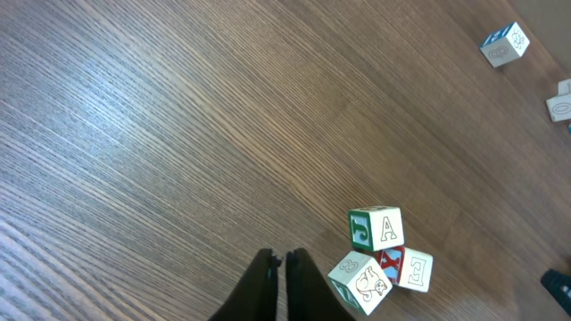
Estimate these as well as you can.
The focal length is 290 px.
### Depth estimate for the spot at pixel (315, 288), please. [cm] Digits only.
6.6

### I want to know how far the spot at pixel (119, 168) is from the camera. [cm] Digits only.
18.9

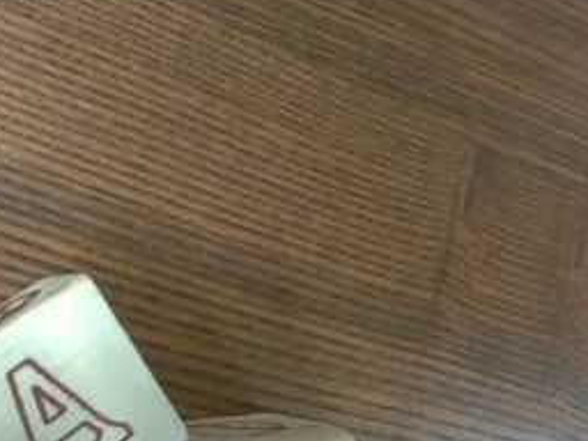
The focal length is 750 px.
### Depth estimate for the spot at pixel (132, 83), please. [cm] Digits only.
14.2

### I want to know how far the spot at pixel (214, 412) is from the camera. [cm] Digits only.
14.2

